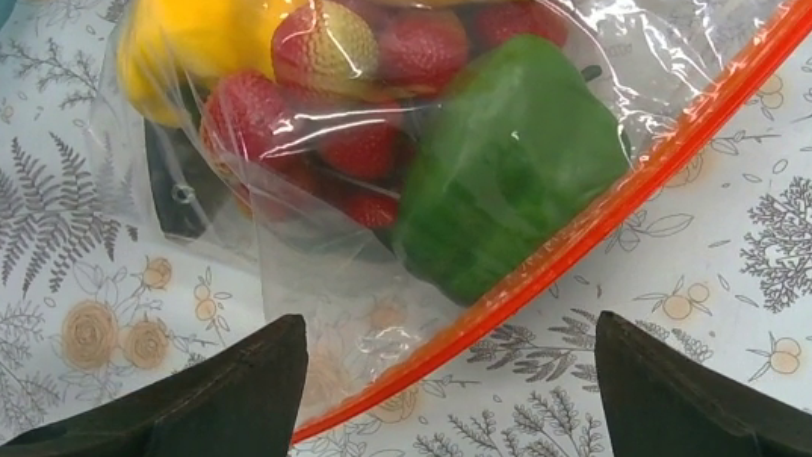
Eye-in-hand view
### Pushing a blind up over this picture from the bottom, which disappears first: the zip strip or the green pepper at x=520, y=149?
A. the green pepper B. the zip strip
A. the green pepper

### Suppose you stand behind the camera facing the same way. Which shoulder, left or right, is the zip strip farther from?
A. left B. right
A. left

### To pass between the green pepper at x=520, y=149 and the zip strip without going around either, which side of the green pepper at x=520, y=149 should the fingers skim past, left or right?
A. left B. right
B. right

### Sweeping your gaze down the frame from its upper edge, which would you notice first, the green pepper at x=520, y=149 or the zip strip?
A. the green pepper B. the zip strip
B. the zip strip

